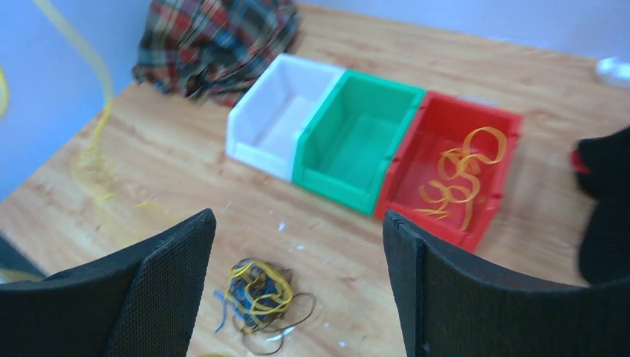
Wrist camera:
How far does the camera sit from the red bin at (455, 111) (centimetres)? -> 42 cm
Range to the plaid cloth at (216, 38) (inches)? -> 22 in
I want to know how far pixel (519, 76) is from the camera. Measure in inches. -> 20 in
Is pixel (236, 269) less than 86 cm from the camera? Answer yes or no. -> yes
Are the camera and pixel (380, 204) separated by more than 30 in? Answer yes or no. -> no
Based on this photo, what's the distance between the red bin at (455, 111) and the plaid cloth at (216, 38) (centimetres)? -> 41 cm
